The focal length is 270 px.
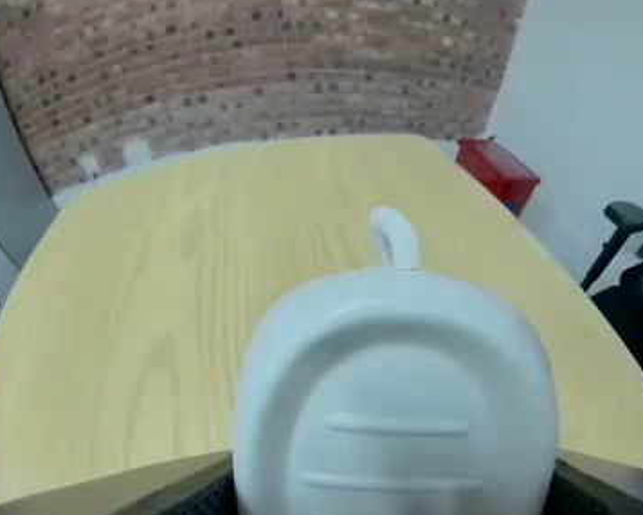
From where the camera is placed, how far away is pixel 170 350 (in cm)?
18.1

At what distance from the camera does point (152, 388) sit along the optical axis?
16.3 cm

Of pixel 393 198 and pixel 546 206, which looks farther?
pixel 546 206

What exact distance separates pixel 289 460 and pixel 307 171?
1.079 feet

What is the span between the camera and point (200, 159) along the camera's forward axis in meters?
0.409

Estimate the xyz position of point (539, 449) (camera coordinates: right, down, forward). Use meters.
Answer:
(0.063, 0.055, 0.050)

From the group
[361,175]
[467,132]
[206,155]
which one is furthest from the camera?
[467,132]

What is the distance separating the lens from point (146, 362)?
0.177m

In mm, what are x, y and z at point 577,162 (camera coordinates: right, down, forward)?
(1103, -507, 904)

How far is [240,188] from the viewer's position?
1.087 ft

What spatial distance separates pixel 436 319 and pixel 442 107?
173.5cm

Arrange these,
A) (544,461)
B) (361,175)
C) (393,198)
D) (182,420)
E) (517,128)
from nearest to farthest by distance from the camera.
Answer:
(544,461) < (182,420) < (393,198) < (361,175) < (517,128)

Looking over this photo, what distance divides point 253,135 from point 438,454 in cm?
158.6

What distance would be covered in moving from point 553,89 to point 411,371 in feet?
5.391

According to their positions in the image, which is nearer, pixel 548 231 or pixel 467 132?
pixel 548 231

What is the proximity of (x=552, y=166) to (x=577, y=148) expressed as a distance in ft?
0.556

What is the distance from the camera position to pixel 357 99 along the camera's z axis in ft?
4.520

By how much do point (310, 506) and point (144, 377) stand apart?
16.0 centimetres

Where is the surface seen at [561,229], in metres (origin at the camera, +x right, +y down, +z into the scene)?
(1.139, -0.200, 1.027)

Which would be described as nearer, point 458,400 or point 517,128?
point 458,400

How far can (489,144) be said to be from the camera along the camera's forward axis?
3.376 feet

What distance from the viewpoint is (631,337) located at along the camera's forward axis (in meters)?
0.455

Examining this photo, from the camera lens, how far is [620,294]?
52.6 centimetres
